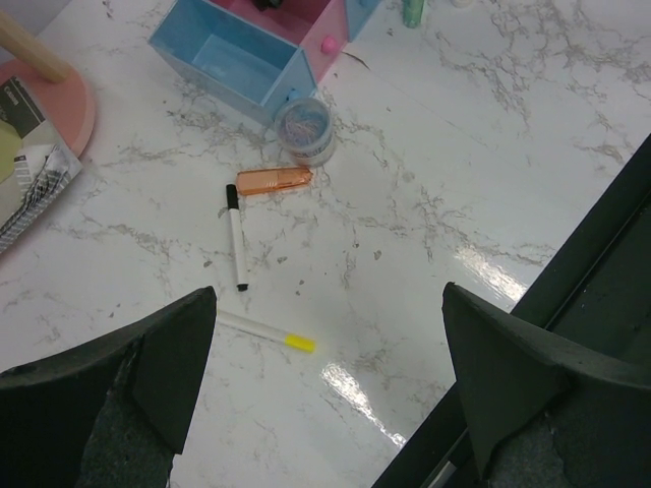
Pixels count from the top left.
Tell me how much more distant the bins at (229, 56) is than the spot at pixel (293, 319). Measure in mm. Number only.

76

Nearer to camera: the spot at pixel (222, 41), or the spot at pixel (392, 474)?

spot at pixel (392, 474)

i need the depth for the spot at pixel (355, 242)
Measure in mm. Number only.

431

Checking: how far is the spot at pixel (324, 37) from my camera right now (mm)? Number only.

427

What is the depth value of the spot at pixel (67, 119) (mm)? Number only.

479

